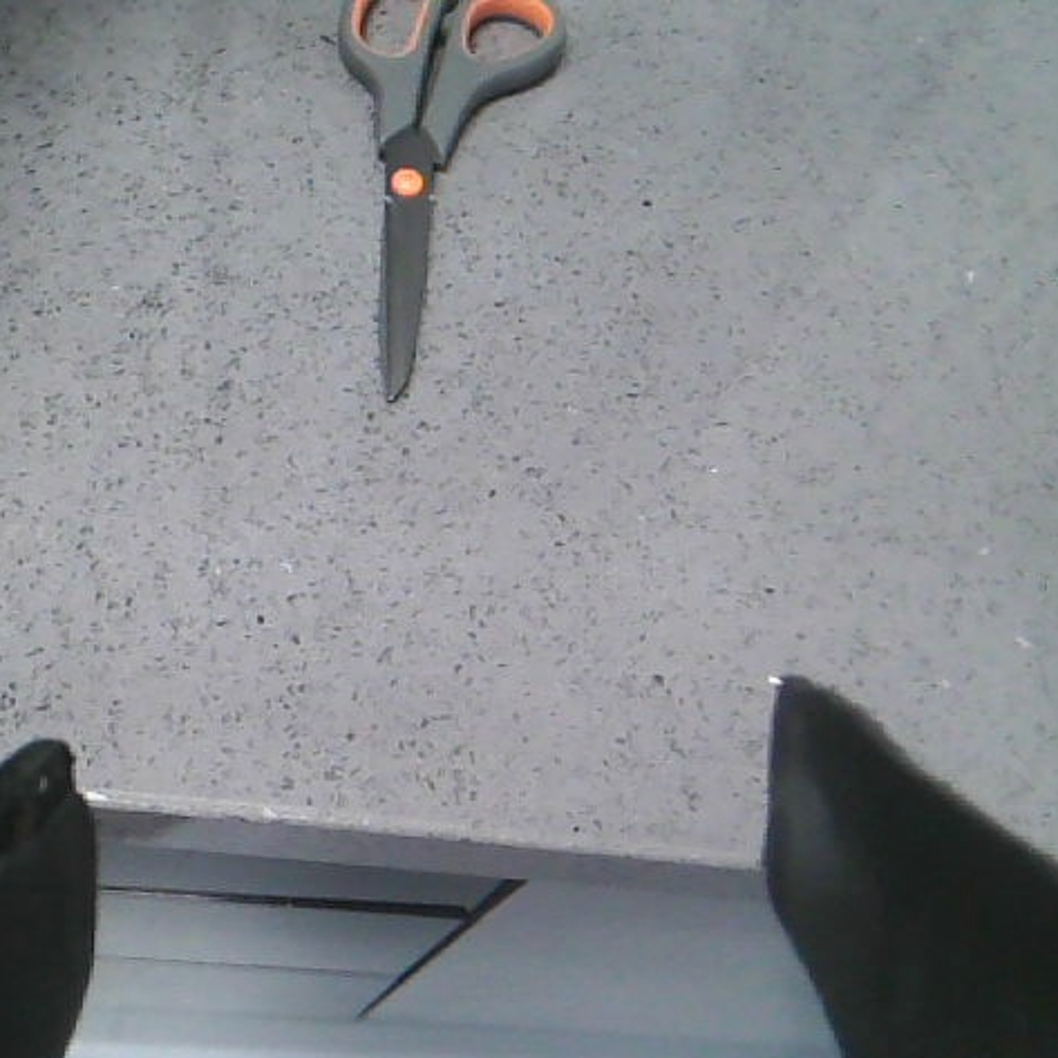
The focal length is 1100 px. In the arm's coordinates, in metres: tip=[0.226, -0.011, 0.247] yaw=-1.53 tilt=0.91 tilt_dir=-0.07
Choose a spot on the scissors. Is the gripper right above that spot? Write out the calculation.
Scissors: pixel (430, 88)
Where the gripper would land: (356, 1006)
Gap right in the picture ≈ 0.021 m
Gap up in the picture ≈ 0.286 m
Picture right, in the arm's axes = (cos(yaw), sin(yaw)) = (cos(-1.53), sin(-1.53)) = (0.041, -0.999)
Picture up, in the arm's axes = (-sin(yaw), cos(yaw)) = (0.999, 0.041)
Move = gap right × picture right + gap up × picture up = 0.021 × (0.041, -0.999) + 0.286 × (0.999, 0.041) = (0.287, -0.009) m
Target = tip + move = (0.226, -0.011) + (0.287, -0.009) = (0.513, -0.020) m
Length of the move = √(0.287² + (-0.009)²) = 0.287 m
Lined up (within 0.02 m)? 0.287 ≥ 0.02, so no
